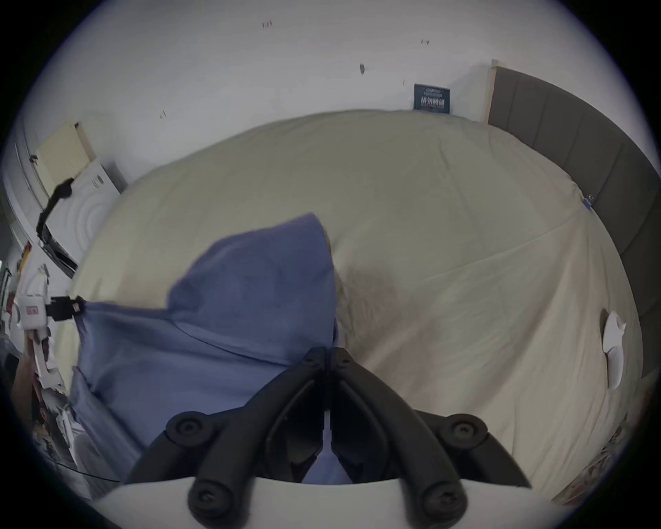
depth of point (210, 123)	64.9 centimeters
farther of point (264, 134) and point (444, 209)	point (264, 134)
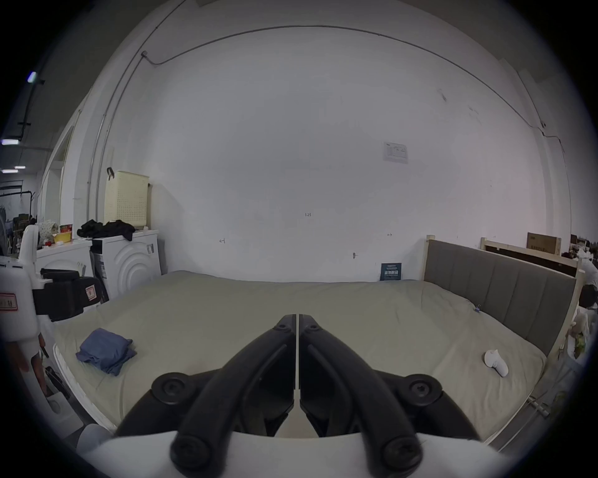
depth of point (249, 140)	117.1 centimeters
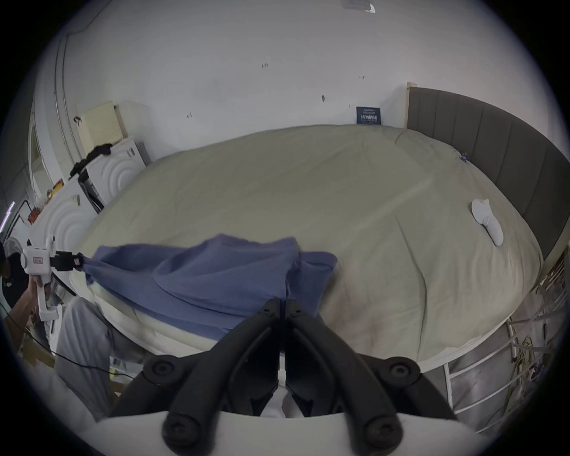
depth of point (207, 158)	73.2 centimeters
